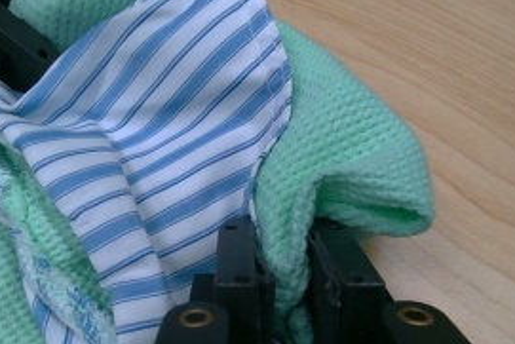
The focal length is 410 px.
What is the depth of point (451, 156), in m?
0.132
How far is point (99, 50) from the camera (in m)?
0.101
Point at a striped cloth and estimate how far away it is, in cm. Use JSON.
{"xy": [145, 126], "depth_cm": 10.7}
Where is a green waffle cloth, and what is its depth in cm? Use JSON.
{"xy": [344, 172], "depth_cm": 8.6}
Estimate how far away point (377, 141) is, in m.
0.090
